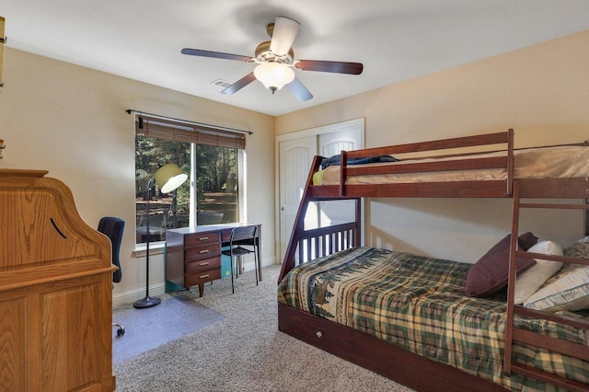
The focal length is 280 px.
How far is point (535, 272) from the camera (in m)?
1.66
